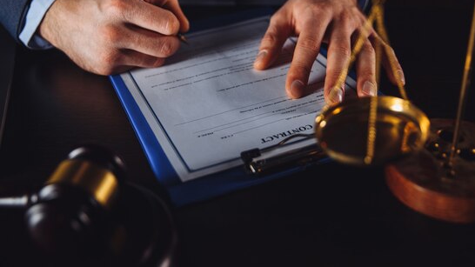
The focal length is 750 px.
Question: Estimate the distance that separates the surface at (55, 74) and the clipboard at (227, 177). Use a full sentence.
Answer: The actual distance between the surface at (55, 74) and the clipboard at (227, 177) is close to 29.5 cm.

Question: What's the camera's distance to the clipboard at (227, 177)? Use a full sentence.
Answer: The distance from the camera to the clipboard at (227, 177) is 67.9 cm.

Question: Okay, the clipboard clip at (283, 157) versus the surface at (55, 74): which one's closer to the camera? Use a full sentence.
Answer: Weighing the clipboard clip at (283, 157) against the surface at (55, 74) for camera distance, the nearer is the clipboard clip at (283, 157).

Question: Tell me the distance from the viewpoint to the scale pan at (355, 130). Use a full sentence.
Answer: In this image, the depth of the scale pan at (355, 130) is roughly 60.1 cm.

Question: What's the depth to the contract document at (223, 100)? Use a full sentence.
Answer: In camera coordinates, the contract document at (223, 100) has a depth of 79.2 cm.

Question: How far off is the surface at (254, 136) from whoever took this picture? Tell me briefly.
Answer: The surface at (254, 136) is at a depth of 72.8 cm.

Question: What's the 3D distance the contract document at (223, 100) to the clipboard clip at (283, 157)? Use a full sentence.
Answer: As the crow flies, the contract document at (223, 100) to the clipboard clip at (283, 157) is 13.4 cm.

Question: The surface at (300, 174) vs the surface at (73, 96): is the first one nearer the camera? Yes or no?
Answer: yes

